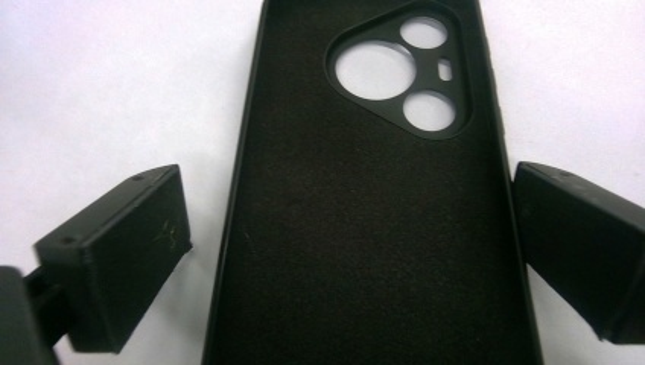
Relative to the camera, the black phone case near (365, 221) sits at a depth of 96 mm.
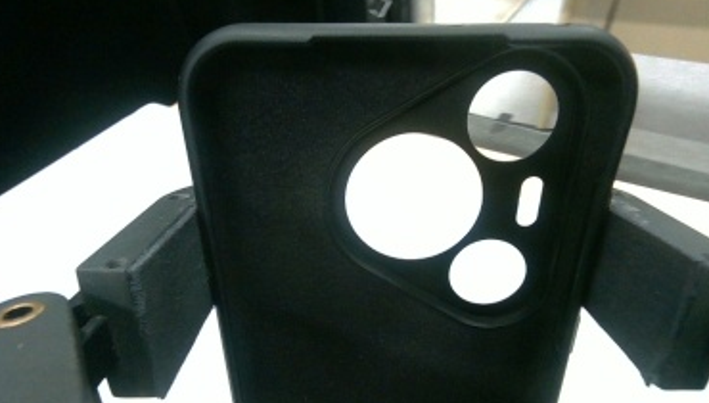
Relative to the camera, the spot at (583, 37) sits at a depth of 72 mm.
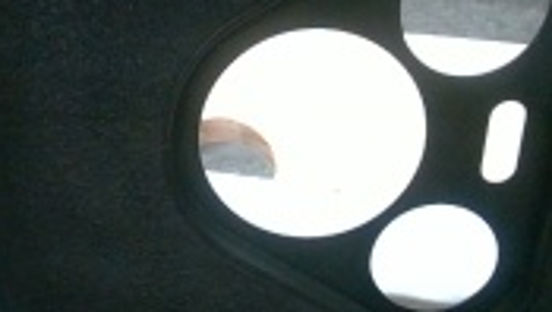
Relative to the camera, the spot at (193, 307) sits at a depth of 90 mm.
